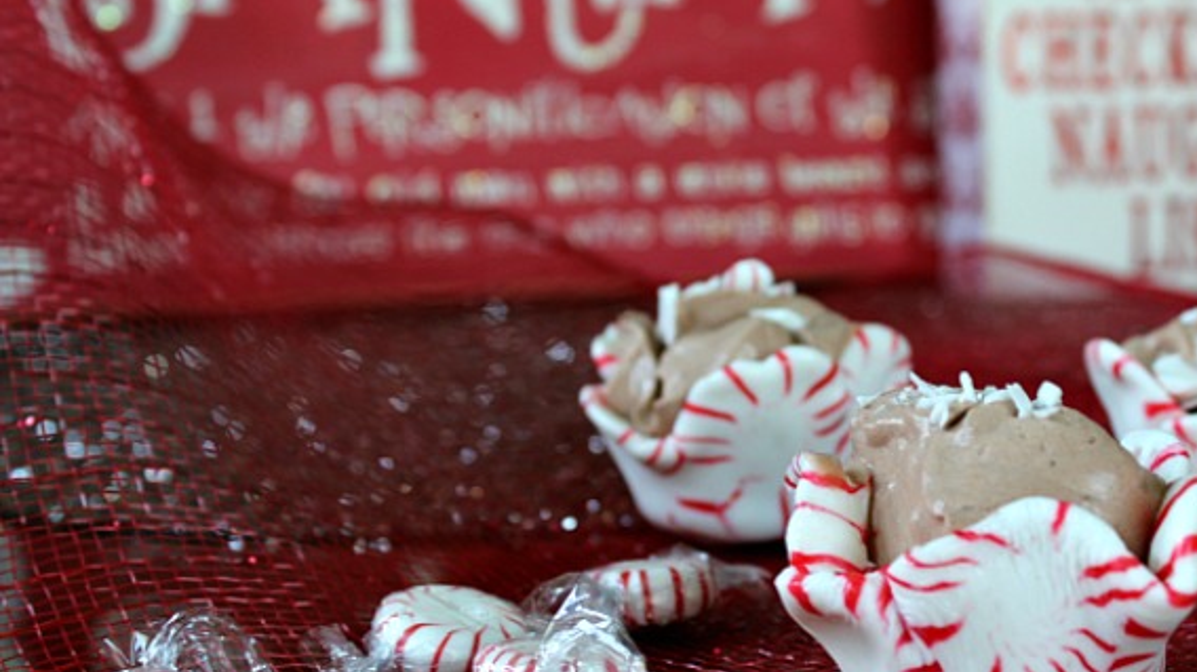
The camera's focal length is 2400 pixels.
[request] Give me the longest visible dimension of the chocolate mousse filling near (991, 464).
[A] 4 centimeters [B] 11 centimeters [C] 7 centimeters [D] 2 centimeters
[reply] A
